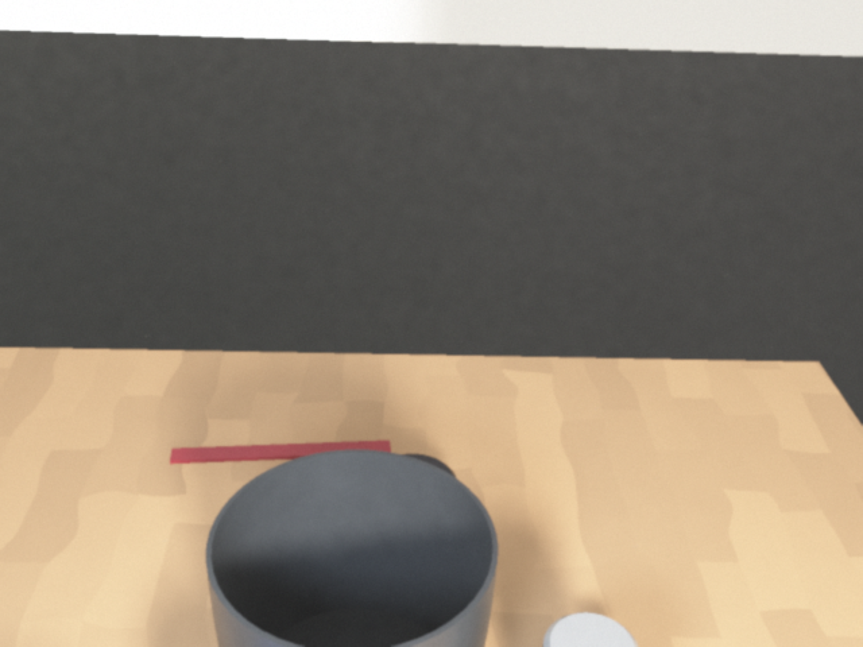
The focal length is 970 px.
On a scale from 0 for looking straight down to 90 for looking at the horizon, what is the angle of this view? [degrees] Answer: 59
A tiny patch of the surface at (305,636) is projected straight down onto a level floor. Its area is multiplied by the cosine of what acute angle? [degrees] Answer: 0
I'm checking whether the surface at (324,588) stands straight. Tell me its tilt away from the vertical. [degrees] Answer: 7
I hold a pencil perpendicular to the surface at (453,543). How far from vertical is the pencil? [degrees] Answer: 87
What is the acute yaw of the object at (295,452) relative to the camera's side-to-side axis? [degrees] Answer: 6
